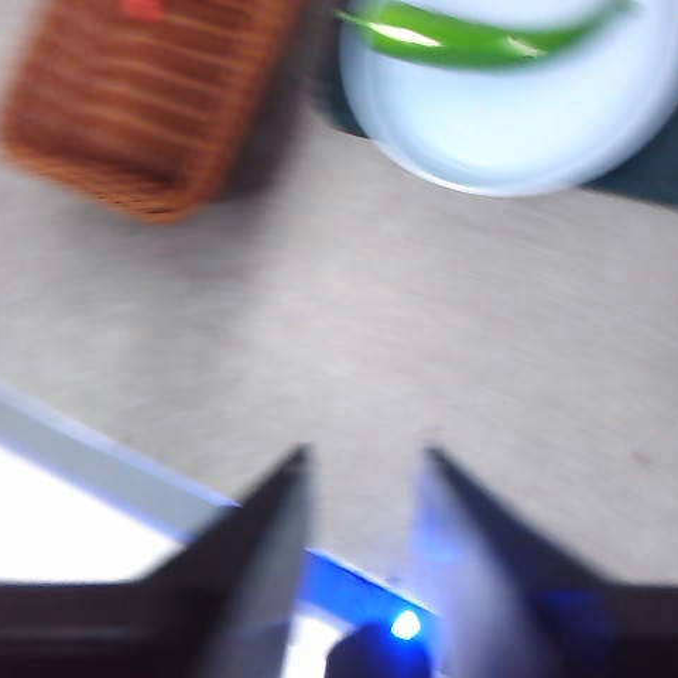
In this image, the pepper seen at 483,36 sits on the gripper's right.
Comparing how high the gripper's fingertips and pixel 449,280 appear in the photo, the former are lower.
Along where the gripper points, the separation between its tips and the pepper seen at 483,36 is 31.0 cm.
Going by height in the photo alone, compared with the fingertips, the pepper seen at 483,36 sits higher.
